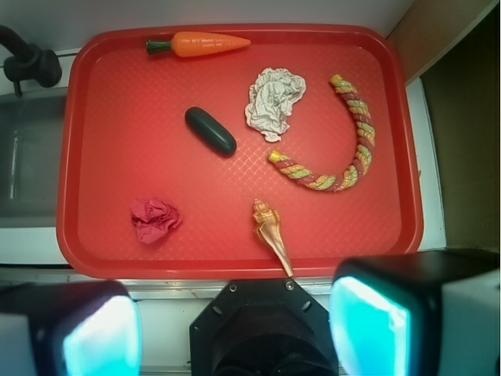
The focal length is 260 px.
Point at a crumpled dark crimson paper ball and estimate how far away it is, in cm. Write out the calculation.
Pixel: (154, 219)
Endpoints: (133, 225), (177, 211)
Span in the image = √((177 − 133)² + (225 − 211)²) = 46 px
Physical span ≈ 4.7 cm
Depth = focal length × physical span / span in the image = 260 × 4.7 / 46 = 26.6 cm
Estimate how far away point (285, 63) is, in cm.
30.9
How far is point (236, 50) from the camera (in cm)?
31.1
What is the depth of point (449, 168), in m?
0.29
